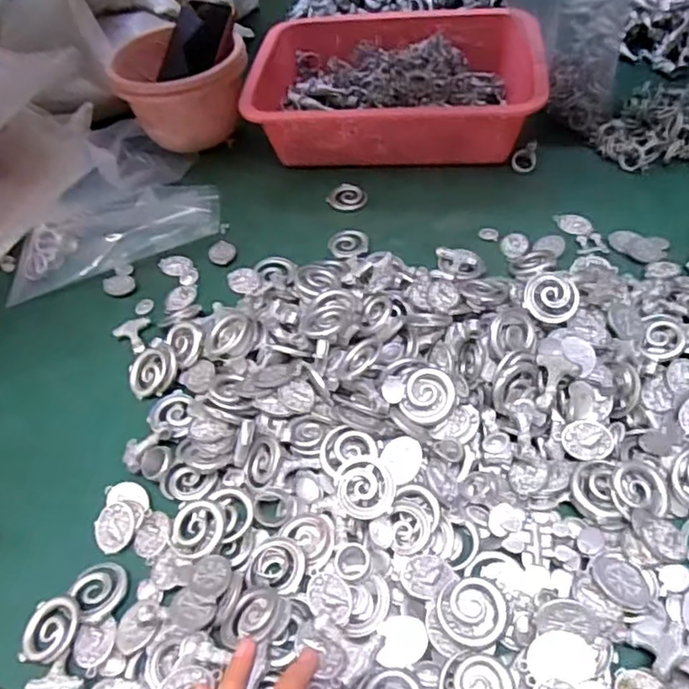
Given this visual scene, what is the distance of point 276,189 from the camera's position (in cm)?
65.7

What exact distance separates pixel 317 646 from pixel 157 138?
53.9cm

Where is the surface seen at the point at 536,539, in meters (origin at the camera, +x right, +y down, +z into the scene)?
(0.116, 0.118, 0.385)

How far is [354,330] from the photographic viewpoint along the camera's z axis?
1.528 ft

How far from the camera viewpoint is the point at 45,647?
1.221 ft

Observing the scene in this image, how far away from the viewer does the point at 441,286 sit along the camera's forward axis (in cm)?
48.6

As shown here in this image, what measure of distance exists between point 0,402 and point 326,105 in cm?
44.3

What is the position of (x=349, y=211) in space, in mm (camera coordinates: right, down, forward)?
(5, -131, 631)

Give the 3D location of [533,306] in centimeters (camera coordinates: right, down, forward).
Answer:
(13.9, -2.8, 47.0)

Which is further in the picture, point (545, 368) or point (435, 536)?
point (545, 368)

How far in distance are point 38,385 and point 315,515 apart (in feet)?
0.903

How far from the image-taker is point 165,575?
1.301 ft

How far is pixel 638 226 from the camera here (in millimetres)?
594

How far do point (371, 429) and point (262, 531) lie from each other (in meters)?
0.097

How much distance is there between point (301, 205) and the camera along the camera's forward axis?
25.20 inches

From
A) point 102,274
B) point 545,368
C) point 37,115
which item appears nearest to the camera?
point 545,368

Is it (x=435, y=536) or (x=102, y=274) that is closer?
(x=435, y=536)

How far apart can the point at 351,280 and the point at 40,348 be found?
0.917 ft

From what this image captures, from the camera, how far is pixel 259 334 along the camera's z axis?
467 mm

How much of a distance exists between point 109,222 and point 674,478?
0.544 meters

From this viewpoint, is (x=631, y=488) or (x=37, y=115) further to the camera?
(x=37, y=115)

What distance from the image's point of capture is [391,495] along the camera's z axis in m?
0.404

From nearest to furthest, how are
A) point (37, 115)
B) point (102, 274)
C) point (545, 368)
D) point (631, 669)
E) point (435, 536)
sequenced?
point (631, 669)
point (435, 536)
point (545, 368)
point (102, 274)
point (37, 115)
